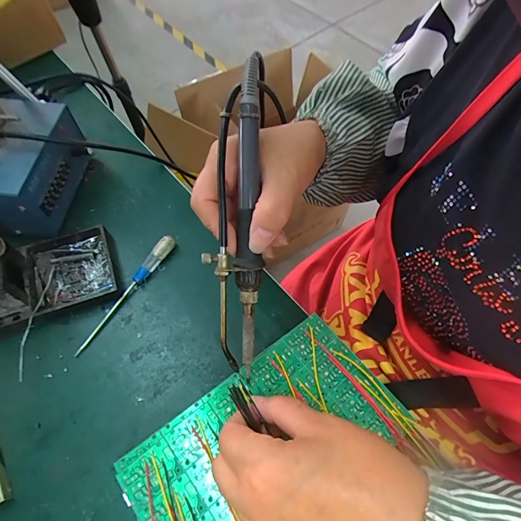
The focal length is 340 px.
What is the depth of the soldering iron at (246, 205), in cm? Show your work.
Edge pixels: (262, 56), (223, 353)
Physical size parallel to the image plane ≈ 19.2 cm
Size in pixels = √((262 − 223)² + (353 − 56)²) = 300 px
Depth = focal length × physical size ÷ size in pixels = 340 × 19.2 ÷ 300 = 21.8 cm
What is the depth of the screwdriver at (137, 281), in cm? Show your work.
Edge pixels: (175, 240), (74, 355)
Physical size parallel to the image plane ≈ 13.6 cm
Size in pixels = √((175 − 74)² + (355 − 240)²) = 153 px
Depth = focal length × physical size ÷ size in pixels = 340 × 13.6 ÷ 153 = 30.2 cm
